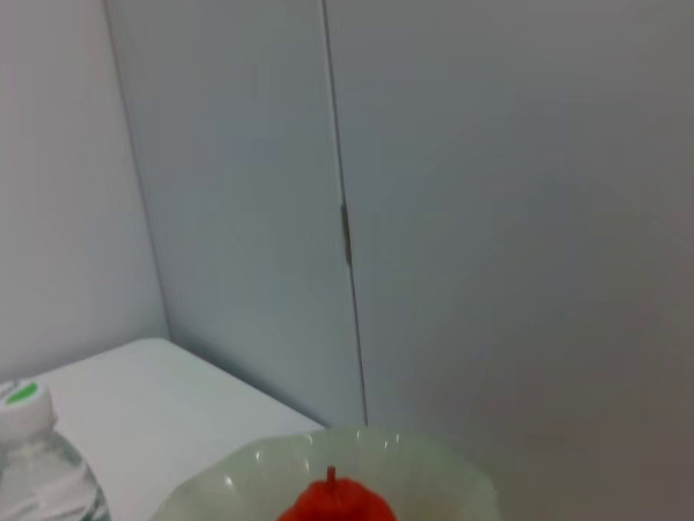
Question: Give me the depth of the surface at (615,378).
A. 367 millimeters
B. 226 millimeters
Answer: A

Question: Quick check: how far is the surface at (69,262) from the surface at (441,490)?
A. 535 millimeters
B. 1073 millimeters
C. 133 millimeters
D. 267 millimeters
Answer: A

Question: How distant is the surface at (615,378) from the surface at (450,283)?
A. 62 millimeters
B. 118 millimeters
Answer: B

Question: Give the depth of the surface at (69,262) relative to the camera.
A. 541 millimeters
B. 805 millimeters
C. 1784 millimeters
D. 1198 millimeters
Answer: B

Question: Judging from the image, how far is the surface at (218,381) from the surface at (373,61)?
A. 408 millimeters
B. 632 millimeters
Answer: A

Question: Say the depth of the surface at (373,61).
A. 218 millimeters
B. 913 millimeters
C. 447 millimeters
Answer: C

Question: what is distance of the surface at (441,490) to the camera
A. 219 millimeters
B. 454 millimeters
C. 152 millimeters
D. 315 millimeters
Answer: B

